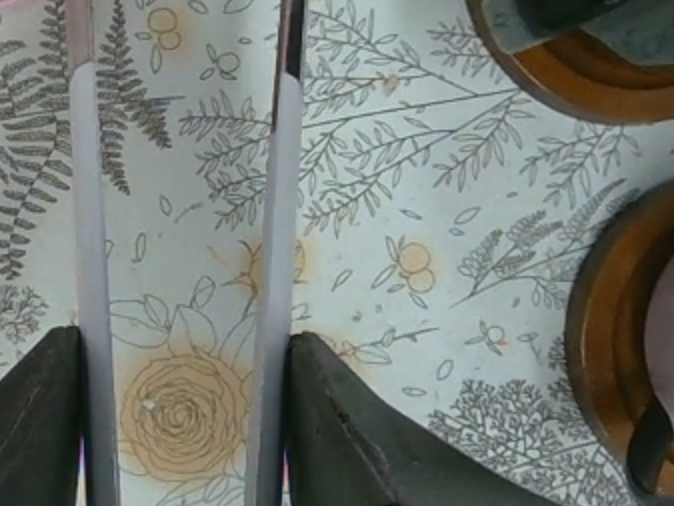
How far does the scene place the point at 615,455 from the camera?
299 millimetres

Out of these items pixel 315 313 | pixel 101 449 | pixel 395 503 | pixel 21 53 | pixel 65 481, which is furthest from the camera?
pixel 315 313

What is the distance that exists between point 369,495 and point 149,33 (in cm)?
21.3

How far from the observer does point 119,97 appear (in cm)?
26.2

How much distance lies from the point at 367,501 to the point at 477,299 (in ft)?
0.71

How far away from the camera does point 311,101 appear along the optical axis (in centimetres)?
27.5

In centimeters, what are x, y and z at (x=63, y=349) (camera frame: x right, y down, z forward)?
(-4.1, 1.4, 12.5)

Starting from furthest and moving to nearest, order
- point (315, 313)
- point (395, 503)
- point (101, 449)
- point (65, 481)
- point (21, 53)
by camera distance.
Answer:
1. point (315, 313)
2. point (21, 53)
3. point (101, 449)
4. point (65, 481)
5. point (395, 503)

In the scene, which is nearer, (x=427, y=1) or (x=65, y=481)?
(x=65, y=481)

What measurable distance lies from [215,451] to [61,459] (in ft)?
0.56

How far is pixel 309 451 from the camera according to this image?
0.11 m

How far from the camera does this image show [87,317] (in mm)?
138

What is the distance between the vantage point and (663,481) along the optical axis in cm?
29.5

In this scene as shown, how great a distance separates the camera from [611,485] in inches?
11.96

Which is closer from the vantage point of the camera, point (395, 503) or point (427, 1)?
point (395, 503)

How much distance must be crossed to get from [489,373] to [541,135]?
0.08m

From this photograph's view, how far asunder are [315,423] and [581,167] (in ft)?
0.69

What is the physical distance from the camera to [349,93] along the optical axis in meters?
0.28

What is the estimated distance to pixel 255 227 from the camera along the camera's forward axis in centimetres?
27.3

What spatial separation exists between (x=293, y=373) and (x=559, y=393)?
0.623 feet

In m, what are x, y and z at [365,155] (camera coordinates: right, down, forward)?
(0.008, -0.031, 0.280)

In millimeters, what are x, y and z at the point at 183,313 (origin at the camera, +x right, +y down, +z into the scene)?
(-49, 19, 270)

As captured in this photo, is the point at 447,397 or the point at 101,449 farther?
the point at 447,397
